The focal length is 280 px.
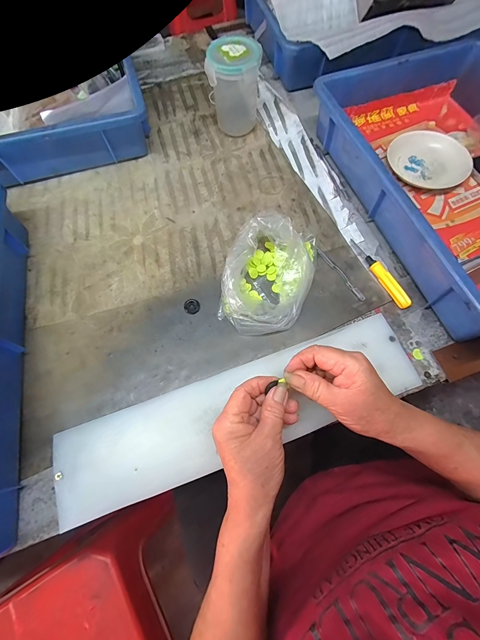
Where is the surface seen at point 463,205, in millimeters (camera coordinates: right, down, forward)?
(327, -168, 411)

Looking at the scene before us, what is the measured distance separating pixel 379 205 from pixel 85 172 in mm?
449

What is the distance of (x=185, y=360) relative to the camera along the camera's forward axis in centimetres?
34.1

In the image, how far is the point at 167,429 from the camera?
306 millimetres

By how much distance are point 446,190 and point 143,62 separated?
58.8cm

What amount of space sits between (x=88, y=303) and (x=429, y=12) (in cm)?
68.3

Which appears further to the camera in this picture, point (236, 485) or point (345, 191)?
point (345, 191)

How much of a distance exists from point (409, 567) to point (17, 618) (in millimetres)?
509

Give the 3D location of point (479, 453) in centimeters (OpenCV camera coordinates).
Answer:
(20.6, 11.4, 24.1)

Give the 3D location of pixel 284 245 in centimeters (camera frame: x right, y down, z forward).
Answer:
(5.9, -9.7, 36.7)

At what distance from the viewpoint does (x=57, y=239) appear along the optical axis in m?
0.410

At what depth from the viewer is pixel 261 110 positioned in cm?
49.4

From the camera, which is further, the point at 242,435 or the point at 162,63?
the point at 162,63

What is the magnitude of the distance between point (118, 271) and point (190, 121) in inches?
12.14

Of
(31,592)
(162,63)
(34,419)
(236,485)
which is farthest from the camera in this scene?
(162,63)

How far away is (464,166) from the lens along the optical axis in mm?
415

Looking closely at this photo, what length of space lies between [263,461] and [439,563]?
0.438ft

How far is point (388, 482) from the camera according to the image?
1.016 ft

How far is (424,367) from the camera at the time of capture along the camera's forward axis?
0.327m

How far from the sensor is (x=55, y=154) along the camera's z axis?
40.7 cm

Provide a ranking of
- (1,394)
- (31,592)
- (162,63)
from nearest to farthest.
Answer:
1. (1,394)
2. (31,592)
3. (162,63)

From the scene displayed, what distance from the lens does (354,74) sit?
42.0 cm

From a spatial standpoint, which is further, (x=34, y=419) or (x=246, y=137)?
(x=246, y=137)
